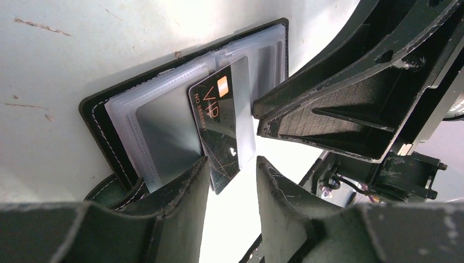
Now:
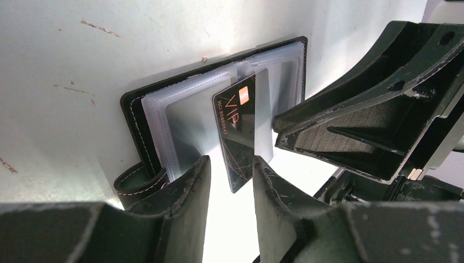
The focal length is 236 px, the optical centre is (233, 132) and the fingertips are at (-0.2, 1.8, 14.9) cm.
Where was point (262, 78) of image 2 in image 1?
[241, 67]
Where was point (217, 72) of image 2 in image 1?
[192, 64]
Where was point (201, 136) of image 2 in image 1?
[178, 137]
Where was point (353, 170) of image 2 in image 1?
[342, 152]
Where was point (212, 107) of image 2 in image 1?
[189, 104]
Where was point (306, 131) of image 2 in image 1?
[289, 116]
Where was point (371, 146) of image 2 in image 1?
[359, 125]
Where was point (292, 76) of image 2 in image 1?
[271, 62]
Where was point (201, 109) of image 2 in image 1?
[176, 108]
